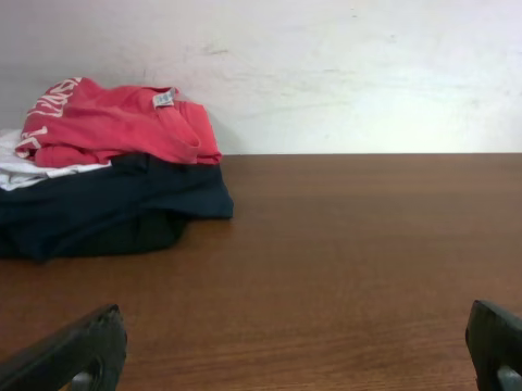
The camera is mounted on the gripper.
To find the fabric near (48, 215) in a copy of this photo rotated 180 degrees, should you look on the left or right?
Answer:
Right
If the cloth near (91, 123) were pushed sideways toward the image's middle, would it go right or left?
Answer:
Right
